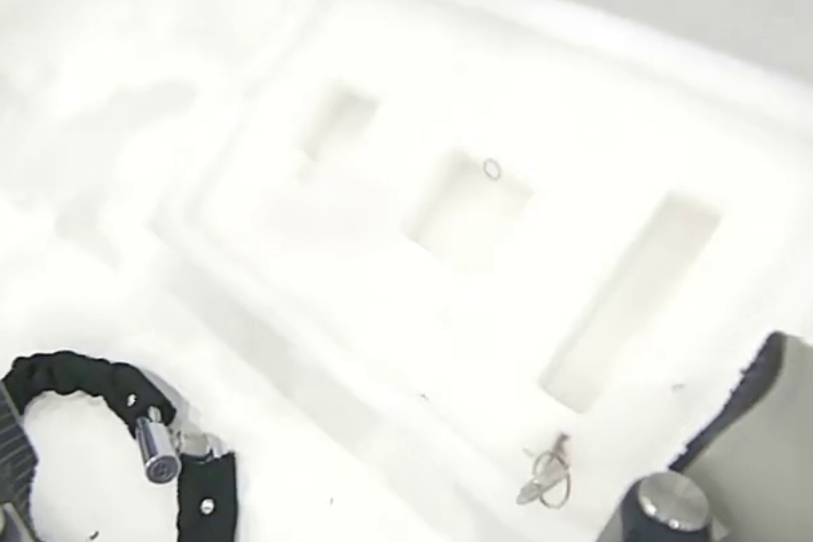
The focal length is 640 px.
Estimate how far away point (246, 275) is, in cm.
34.1
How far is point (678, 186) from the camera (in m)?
0.258
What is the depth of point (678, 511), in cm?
7.6
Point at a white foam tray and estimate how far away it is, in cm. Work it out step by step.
Position in the image: (494, 213)
Endpoints: (344, 439), (643, 28)
Size in the image = sqrt((643 - 344)**2 + (439 - 28)**2) = 508 px
Actual size ~ 24.0 cm
Distance from the camera = focal length * actual size / size in the image = 640 * 24.0 / 508 = 30.2 cm
